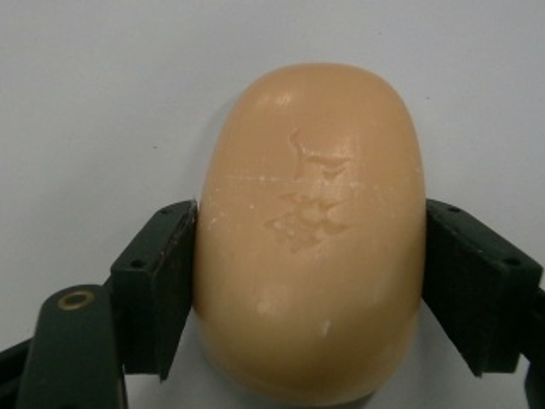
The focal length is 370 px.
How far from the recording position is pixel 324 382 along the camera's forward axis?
2.77 inches

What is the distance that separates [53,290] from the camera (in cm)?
10.7

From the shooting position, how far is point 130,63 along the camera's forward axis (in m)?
0.14

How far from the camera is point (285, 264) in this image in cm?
7.3

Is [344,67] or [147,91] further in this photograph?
[147,91]

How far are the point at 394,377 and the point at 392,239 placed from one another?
4.4 centimetres

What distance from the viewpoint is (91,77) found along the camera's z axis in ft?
0.44

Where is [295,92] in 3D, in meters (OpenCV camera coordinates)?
(0.005, -0.027, 0.089)

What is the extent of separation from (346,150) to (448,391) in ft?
0.22

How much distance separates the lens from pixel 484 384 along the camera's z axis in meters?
0.10

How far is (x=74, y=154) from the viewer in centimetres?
12.3

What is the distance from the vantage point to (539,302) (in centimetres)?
6.6

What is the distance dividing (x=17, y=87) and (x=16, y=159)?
3.1 centimetres

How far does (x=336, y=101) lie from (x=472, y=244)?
0.04m

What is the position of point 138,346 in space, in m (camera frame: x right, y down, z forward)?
(-0.024, 0.026, 0.067)

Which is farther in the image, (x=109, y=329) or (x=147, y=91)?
(x=147, y=91)

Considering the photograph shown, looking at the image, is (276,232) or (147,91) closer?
(276,232)

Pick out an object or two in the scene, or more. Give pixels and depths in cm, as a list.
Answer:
- soap (310, 237): 7.4 cm
